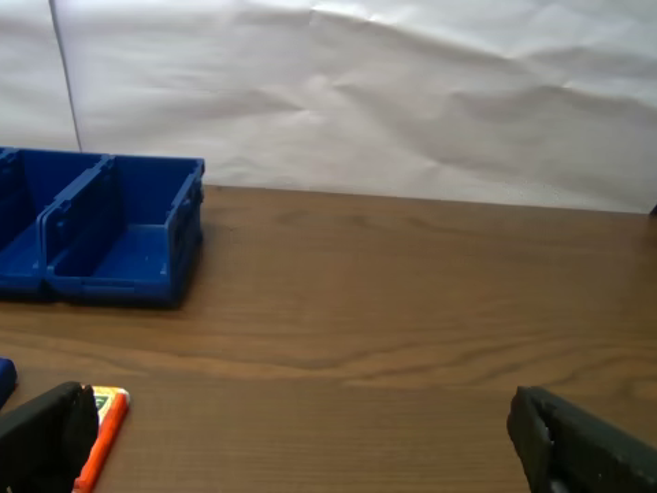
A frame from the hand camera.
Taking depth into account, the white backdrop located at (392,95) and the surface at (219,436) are 428 millimeters apart.
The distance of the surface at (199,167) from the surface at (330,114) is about 196 millimeters.
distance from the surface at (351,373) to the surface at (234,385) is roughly 86 millimeters
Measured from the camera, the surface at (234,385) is 311 millimeters away.
